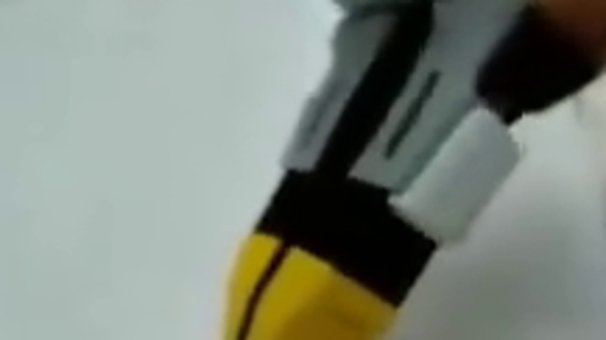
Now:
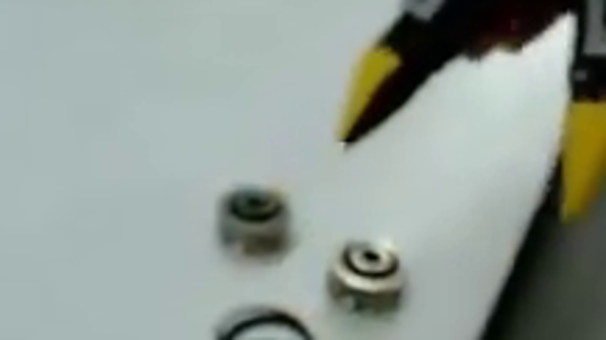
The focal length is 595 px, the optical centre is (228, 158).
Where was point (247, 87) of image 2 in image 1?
[131, 132]
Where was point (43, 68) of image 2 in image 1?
out of view
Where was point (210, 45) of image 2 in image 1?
[65, 72]
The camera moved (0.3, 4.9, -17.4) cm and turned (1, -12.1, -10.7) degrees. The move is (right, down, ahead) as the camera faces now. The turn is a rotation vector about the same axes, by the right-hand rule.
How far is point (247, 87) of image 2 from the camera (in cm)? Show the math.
Same point in image 1: (131, 132)
Lens distortion: small
Without the rotation = (131, 132) rotated by (-1, 12.1, 10.7) degrees = (262, 137)
Disparity in y = 137 - 87 = 50 px
Pixels from centre = 137 - 158 = -21 px
Depth = (focal length · move down - pixels from centre · move ahead) / disparity = (595 · 4.9 - (-21) · (-17.4)) / 50 = (2915.5 - 365.4) / 50 = 2550.1 / 50 = 51.0 cm
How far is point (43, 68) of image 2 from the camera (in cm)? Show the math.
Same point in image 1: out of view, so can't triangulate
Depth by eye ≈ 54.2 cm
